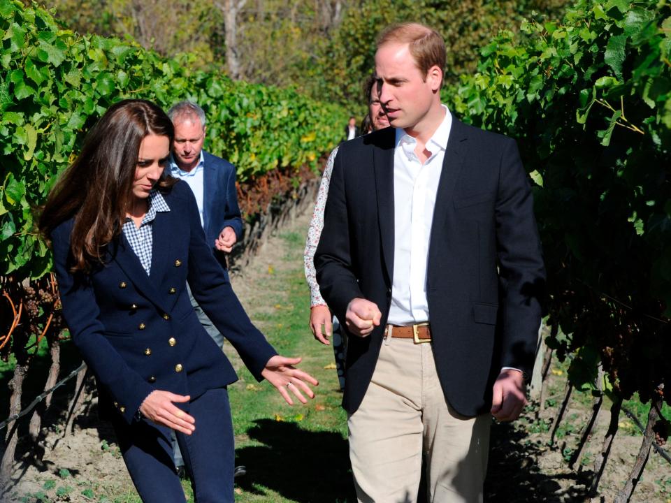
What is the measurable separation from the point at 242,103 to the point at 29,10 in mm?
7112

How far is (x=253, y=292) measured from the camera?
12867 mm

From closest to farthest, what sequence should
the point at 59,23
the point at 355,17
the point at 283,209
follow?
1. the point at 59,23
2. the point at 283,209
3. the point at 355,17

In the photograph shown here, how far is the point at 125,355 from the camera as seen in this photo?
312 cm

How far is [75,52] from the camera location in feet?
19.5

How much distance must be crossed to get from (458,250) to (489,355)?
14.4 inches

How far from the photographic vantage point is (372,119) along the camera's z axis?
4992mm

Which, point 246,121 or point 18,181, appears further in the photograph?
point 246,121

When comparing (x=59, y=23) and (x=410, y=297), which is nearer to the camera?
(x=410, y=297)

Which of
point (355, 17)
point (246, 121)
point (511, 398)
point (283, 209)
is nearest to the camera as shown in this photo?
point (511, 398)

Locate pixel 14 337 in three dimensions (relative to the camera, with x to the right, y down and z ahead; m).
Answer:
(-1.91, 0.51, 5.55)

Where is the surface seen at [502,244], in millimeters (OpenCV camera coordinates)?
(546, -24, 3057)

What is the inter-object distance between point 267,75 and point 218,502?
35619mm

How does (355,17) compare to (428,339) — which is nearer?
(428,339)

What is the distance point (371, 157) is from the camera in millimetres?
3271

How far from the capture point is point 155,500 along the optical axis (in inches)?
119

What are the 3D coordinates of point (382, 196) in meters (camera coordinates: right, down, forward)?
(0.16, -0.19, 3.17)

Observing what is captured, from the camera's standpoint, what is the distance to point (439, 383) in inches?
122

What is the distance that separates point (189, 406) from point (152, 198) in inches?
29.2

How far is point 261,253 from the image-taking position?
52.4ft

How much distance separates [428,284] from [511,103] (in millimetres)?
3238

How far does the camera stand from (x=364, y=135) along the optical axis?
11.2 feet

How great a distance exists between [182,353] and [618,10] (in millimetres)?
1901
